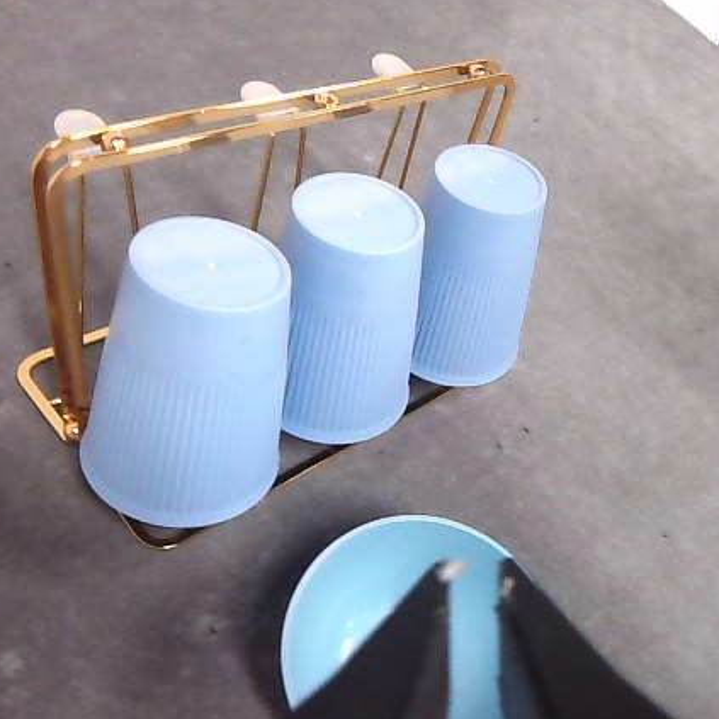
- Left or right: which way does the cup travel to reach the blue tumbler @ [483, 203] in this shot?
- Right.
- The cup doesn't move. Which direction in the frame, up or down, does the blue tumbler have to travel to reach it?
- Down.
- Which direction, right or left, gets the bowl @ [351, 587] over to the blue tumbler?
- Right.
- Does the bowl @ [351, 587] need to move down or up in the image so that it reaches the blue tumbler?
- Up.
